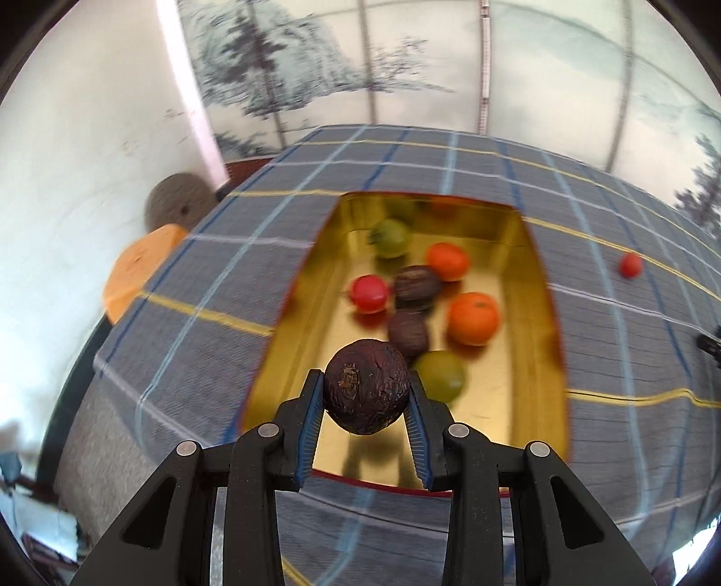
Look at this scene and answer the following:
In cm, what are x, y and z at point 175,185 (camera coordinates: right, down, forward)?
(-100.3, -65.1, 115.0)

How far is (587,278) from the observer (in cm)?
22.2

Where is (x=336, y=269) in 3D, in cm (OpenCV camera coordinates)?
(-2.3, -3.4, 25.6)

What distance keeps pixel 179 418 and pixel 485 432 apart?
0.751 feet

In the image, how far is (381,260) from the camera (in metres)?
0.259

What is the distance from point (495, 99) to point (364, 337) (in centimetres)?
89.4

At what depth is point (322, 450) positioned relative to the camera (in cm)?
15.9

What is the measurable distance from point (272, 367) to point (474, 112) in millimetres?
968

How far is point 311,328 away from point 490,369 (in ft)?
0.457

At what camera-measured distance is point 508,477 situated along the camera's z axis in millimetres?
60

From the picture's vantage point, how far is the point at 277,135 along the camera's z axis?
46.22 inches

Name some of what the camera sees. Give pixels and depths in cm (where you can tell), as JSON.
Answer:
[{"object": "gold-lined tin box", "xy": [534, 361], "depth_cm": 16.8}, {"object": "orange stool", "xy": [140, 271], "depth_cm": 58.4}, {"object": "dark brown wrinkled passion fruit", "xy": [366, 386], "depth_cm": 10.0}, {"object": "red tomato-like fruit", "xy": [630, 265]}]

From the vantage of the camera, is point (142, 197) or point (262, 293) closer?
point (262, 293)

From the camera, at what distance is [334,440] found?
16.3 cm

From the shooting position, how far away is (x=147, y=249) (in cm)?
64.7

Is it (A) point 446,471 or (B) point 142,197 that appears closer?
(A) point 446,471

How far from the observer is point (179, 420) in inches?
6.89
